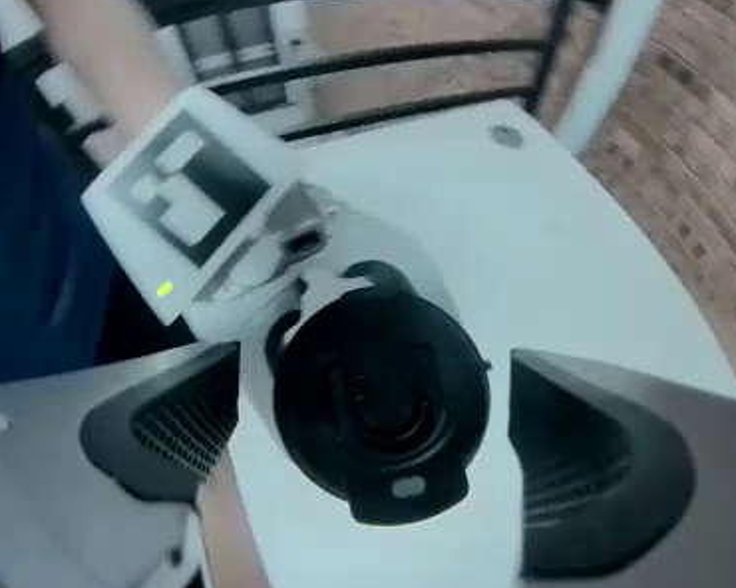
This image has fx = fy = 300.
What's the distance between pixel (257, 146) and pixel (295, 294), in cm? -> 7.9
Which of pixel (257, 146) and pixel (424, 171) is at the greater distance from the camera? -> pixel (424, 171)
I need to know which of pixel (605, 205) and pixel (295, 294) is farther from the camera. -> pixel (605, 205)
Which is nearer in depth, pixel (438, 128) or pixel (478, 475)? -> pixel (478, 475)
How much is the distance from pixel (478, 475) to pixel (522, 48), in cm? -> 100.4
